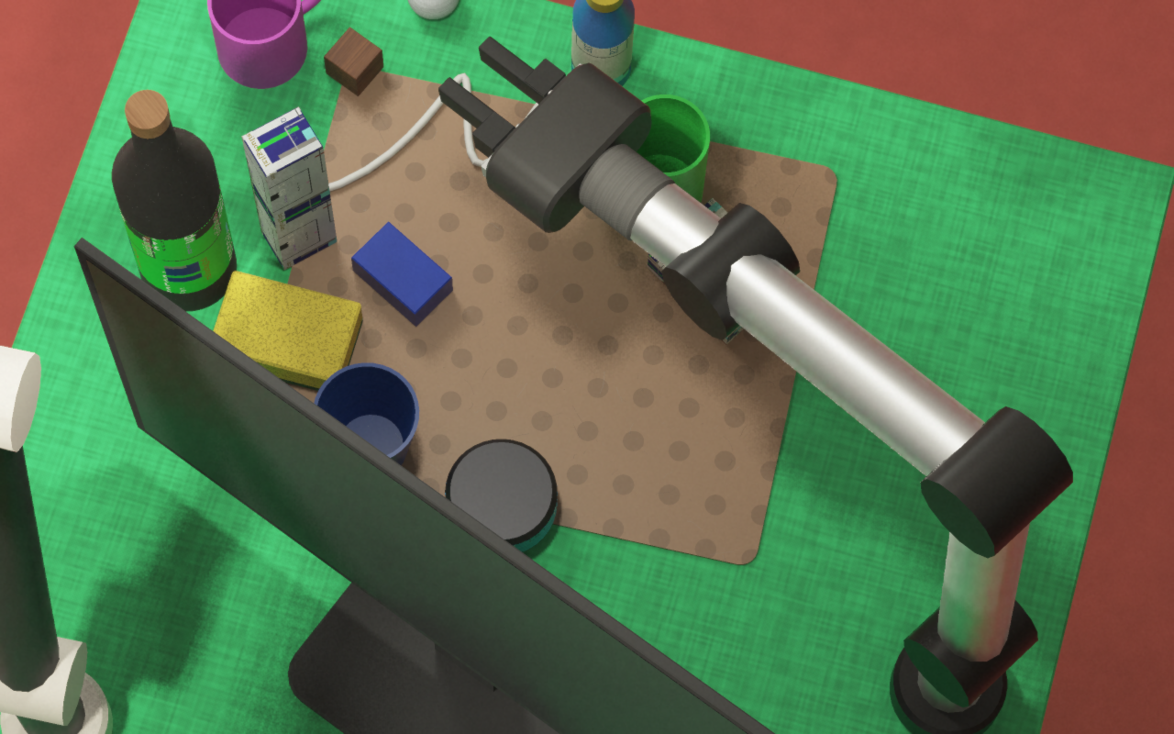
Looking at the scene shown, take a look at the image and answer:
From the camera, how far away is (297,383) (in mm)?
2522

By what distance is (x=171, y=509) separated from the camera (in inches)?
98.19

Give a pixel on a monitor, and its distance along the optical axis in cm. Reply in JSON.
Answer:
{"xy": [403, 552], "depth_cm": 220.2}

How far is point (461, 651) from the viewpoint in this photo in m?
2.343

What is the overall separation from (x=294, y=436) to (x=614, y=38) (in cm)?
53.9

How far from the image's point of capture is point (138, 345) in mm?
2201

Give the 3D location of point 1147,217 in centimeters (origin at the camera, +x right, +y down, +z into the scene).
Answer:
(44.4, -11.8, 258.9)

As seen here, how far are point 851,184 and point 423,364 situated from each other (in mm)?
371

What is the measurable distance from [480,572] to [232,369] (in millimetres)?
205

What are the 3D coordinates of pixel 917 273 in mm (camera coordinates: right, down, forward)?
(260, -73, 2569)

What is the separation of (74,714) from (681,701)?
53.7cm

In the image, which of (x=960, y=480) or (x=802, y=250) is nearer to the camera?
(x=960, y=480)

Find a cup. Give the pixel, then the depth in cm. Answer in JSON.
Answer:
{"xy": [373, 405], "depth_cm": 250.2}

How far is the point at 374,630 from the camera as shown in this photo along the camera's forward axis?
96.64 inches

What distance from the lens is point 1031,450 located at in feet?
6.609

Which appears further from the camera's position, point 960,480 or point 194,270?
point 194,270

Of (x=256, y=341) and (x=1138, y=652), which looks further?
(x=1138, y=652)

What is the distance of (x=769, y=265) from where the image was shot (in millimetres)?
2208

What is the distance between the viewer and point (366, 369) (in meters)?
2.450
